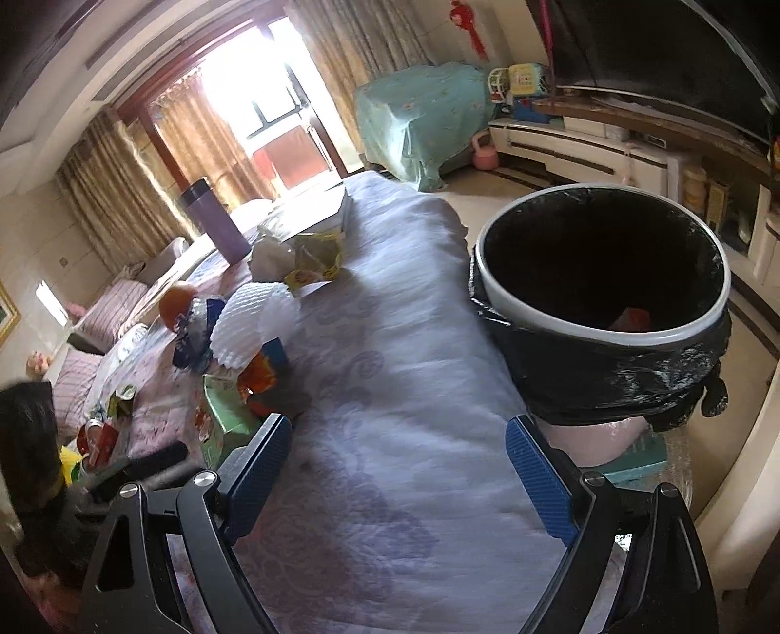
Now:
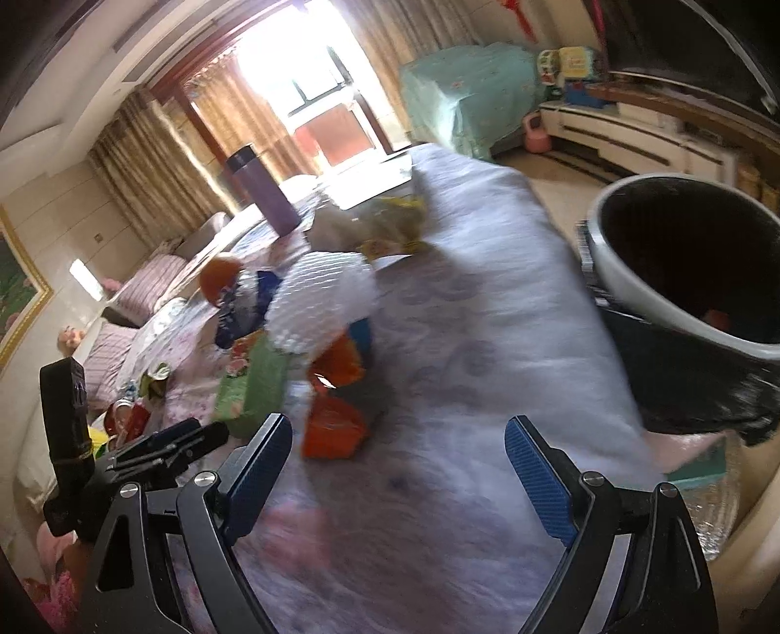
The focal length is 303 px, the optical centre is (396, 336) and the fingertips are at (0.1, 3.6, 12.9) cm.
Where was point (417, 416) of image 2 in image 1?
[323, 414]
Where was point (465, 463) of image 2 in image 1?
[355, 448]
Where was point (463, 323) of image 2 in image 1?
[361, 337]
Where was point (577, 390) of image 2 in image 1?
[447, 387]
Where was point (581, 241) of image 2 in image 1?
[473, 259]
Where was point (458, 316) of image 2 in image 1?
[358, 332]
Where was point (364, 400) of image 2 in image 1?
[285, 404]
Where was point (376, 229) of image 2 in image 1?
[302, 261]
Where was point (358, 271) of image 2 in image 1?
[282, 298]
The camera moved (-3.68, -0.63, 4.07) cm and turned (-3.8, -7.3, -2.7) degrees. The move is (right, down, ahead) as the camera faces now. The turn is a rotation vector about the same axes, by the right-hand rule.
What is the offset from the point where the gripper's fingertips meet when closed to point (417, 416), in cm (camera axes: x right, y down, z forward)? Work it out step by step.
Match in image 1: (323, 414)
Lens distortion: too large to triangulate
Depth by eye ≈ 15.4 cm
Right of the camera = (x - centre x) × depth / focal length = (417 - 396) × 15.4 / 303 = 1.1 cm
Down from the camera = (y - centre y) × depth / focal length = (416 - 336) × 15.4 / 303 = 4.1 cm
From the fingertips = (right, down, depth) - fingertips = (1.1, 4.1, 15.4) - (0.1, 3.6, 12.9) = (1.0, 0.5, 2.5) cm
If I closed now, would that point be between the fingertips? no
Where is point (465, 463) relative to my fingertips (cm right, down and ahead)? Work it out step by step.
Match in image 1: (355, 448)
Lens distortion: too large to triangulate
Depth by eye ≈ 12.7 cm
Right of the camera ≈ 3.2 cm
Down from the camera ≈ 5.8 cm
From the fingertips = (right, down, depth) - fingertips = (3.2, 5.8, 12.7) - (0.1, 3.6, 12.9) = (3.1, 2.2, -0.2) cm
If I closed now, would that point be between the fingertips? no
